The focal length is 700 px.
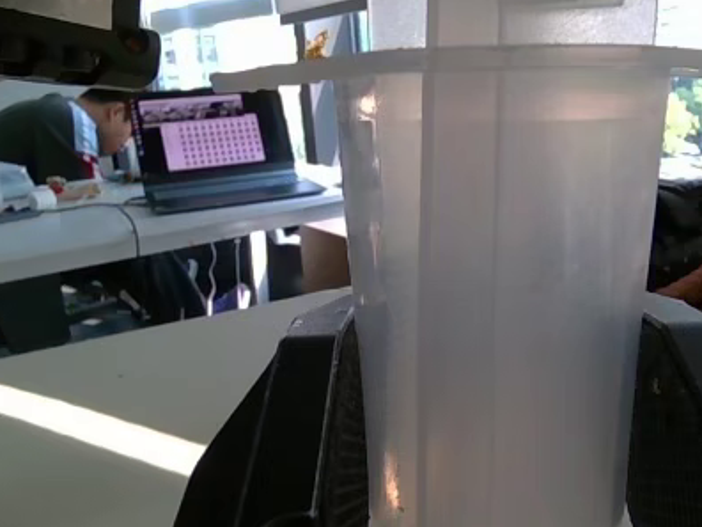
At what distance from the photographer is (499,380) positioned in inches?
3.08

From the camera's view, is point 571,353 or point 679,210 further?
point 679,210

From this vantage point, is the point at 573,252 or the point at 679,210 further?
the point at 679,210

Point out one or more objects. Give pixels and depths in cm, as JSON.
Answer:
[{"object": "syringe", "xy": [495, 366], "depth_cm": 7.8}]

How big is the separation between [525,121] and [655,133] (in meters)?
0.017

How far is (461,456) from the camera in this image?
0.082 metres

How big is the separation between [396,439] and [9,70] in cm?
7.1

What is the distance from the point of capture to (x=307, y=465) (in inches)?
2.50

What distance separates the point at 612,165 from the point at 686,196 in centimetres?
52.7

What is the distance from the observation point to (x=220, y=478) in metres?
0.065

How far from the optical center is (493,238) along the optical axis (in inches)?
2.93

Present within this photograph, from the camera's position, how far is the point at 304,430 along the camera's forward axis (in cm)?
6.8

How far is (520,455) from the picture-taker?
3.15 inches

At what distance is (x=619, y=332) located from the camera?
79mm

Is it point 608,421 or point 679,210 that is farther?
point 679,210

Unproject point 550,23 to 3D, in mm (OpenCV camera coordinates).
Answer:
(22, -26, 75)

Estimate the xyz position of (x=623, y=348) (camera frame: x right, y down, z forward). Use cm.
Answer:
(3.2, 1.0, 7.9)
